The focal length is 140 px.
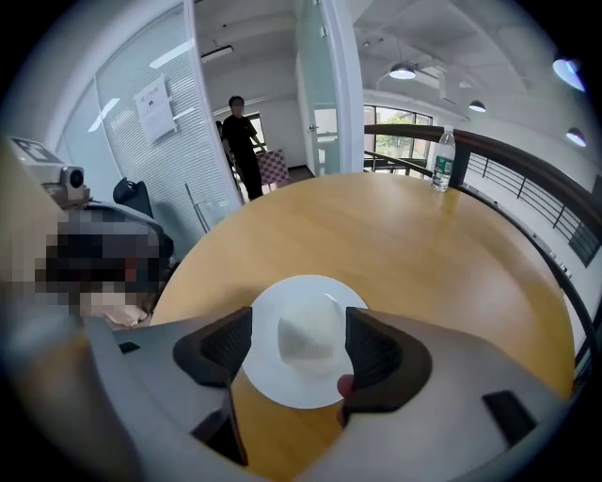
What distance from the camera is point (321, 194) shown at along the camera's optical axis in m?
0.442

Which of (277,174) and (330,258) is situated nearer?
(330,258)

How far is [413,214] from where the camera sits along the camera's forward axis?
0.954 ft

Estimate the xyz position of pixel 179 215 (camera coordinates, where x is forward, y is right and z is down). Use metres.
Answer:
(1.103, -1.148, -0.220)

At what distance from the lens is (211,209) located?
1122 millimetres

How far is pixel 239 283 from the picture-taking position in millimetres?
218

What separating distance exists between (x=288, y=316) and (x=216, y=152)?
3.802 feet

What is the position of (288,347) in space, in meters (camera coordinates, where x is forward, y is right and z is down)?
(0.132, -0.013, 0.119)

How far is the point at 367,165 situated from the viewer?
388.9 centimetres

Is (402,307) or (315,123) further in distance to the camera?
(315,123)

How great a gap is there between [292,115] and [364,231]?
4006mm

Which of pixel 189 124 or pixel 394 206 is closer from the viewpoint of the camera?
pixel 394 206

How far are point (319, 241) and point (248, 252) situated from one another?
14.2 centimetres

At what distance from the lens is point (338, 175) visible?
1.908 feet

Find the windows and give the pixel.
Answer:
(397, 146)

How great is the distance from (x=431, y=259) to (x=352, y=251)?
0.140 m

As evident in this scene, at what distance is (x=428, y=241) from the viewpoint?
0.716 ft

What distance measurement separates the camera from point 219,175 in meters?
0.961
